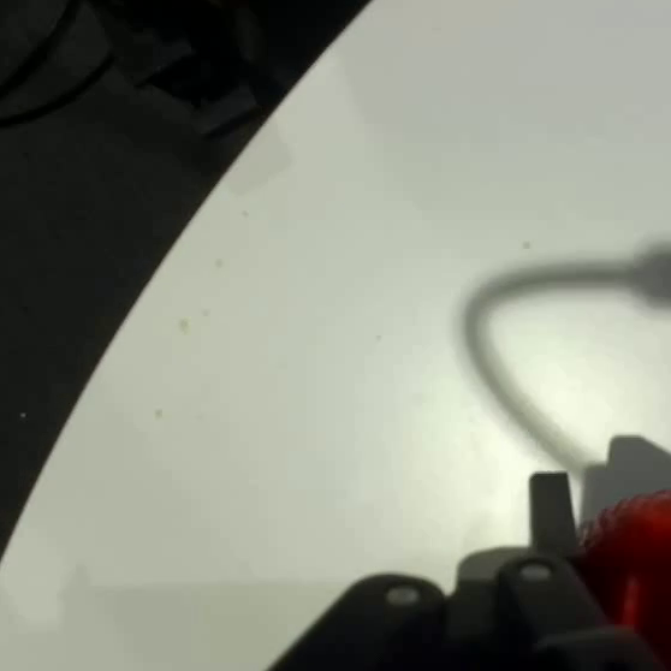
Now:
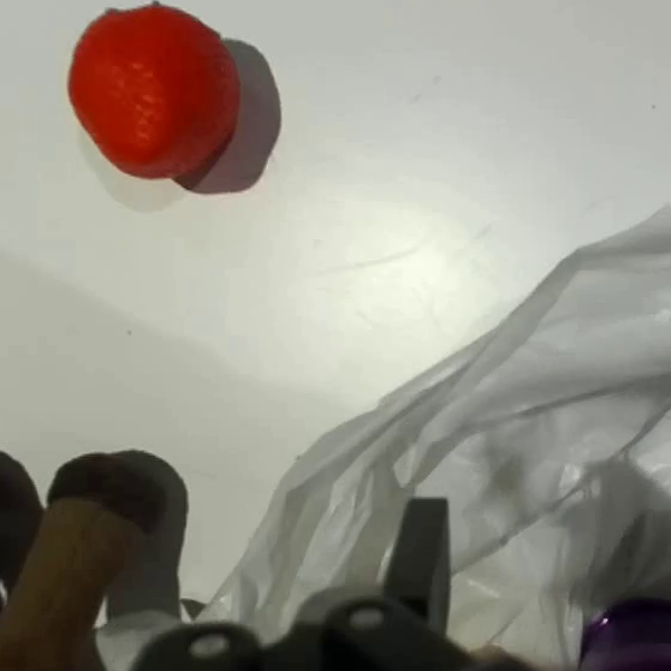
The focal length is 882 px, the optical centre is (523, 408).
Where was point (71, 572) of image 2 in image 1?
out of view
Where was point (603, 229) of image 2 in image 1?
out of view
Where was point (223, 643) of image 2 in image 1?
on the gripper
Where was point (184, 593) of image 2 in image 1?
out of view
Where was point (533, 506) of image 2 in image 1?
out of view
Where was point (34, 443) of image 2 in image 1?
out of view
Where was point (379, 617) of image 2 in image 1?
on the gripper
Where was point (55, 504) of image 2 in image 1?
out of view
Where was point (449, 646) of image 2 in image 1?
on the gripper
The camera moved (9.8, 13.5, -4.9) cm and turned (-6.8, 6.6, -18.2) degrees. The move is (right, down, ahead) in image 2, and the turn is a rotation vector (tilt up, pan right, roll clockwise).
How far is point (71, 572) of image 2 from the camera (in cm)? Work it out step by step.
In image 1: out of view, so can't triangulate
Estimated depth ≈ 24.9 cm
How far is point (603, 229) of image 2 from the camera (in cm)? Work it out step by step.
In image 1: out of view, so can't triangulate
Estimated depth ≈ 26.2 cm
